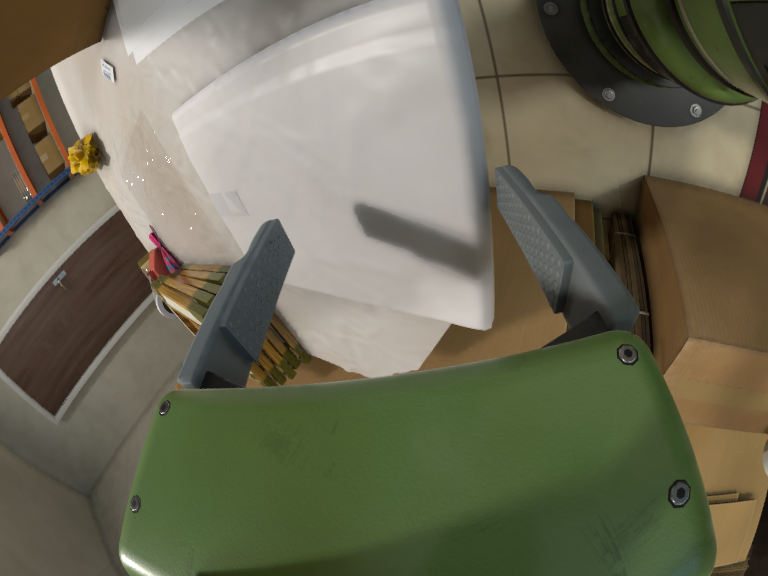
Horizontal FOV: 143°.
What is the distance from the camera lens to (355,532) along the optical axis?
3.2 centimetres

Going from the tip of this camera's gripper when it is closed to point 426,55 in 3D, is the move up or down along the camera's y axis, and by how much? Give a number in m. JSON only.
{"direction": "up", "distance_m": 0.049}

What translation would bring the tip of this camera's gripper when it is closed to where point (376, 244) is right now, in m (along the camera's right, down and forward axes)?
(-0.006, 0.011, 0.040)

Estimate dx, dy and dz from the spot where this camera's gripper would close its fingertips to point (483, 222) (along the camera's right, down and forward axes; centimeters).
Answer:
(4.6, 0.5, -0.2)

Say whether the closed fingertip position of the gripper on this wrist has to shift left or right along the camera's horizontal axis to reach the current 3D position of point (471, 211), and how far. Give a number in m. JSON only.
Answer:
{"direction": "right", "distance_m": 0.038}

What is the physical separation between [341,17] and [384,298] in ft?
0.571

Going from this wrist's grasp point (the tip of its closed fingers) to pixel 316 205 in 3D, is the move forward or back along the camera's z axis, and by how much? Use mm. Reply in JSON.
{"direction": "forward", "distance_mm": 40}

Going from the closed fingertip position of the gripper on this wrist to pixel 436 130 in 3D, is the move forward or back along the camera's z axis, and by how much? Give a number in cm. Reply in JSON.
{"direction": "back", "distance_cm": 2.8}

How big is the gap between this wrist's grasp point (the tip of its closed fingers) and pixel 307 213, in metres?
0.072

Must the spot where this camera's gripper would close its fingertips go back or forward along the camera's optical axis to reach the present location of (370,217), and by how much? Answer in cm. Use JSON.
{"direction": "forward", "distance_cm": 2.6}

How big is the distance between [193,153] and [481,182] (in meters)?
0.226

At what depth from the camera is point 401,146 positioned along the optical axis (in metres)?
0.126

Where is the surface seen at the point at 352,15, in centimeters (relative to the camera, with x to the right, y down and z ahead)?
(-1.3, -11.0, 9.0)

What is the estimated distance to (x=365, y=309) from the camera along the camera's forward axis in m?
0.277

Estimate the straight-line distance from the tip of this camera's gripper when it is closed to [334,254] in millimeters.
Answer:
77

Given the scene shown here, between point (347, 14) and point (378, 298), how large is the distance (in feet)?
0.582

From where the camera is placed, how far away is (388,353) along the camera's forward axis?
1.050 ft

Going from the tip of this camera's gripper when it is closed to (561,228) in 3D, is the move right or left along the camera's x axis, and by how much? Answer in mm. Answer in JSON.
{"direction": "right", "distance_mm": 53}

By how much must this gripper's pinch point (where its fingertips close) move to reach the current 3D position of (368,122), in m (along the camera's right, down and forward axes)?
(-0.008, -0.037, -0.018)

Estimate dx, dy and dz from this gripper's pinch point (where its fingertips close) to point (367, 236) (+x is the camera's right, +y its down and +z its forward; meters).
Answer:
(-0.011, 0.006, 0.038)
